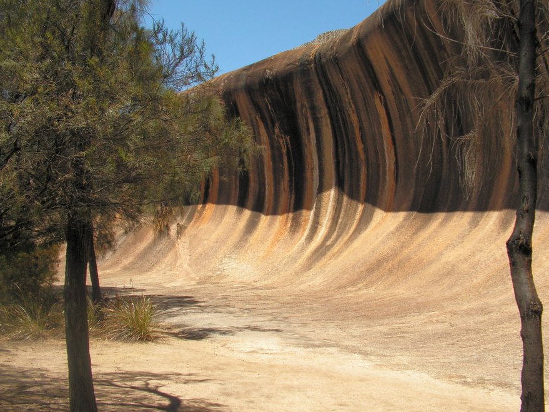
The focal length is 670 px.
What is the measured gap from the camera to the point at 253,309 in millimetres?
12807

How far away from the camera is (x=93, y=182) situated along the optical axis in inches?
181

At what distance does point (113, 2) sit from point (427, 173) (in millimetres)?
10531

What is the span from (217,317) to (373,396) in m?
5.76

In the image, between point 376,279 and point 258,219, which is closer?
point 376,279

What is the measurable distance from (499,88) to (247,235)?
1536 centimetres

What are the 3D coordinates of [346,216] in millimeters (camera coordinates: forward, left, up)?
(17300, -1861, -258)

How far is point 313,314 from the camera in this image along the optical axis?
39.0 ft

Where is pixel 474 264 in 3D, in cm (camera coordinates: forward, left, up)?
(1206, -361, -105)

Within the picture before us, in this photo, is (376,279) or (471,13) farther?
(376,279)

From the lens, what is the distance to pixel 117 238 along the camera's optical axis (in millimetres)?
23579

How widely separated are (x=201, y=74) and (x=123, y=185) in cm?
231

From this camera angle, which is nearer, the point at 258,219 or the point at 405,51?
the point at 405,51

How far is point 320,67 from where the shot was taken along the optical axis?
17171 mm

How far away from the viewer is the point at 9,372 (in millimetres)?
6824

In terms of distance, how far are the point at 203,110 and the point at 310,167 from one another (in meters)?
12.1

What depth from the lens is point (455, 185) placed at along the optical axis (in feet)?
46.9

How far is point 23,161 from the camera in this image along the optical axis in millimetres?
4450

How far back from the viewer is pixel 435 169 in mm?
14929

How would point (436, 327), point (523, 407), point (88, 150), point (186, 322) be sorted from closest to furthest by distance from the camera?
point (523, 407)
point (88, 150)
point (436, 327)
point (186, 322)

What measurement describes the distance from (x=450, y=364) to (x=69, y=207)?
5053 millimetres

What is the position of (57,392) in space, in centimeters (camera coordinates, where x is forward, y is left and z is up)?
(608, 197, -168)

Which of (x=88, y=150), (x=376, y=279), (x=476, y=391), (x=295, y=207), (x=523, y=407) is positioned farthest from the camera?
(x=295, y=207)
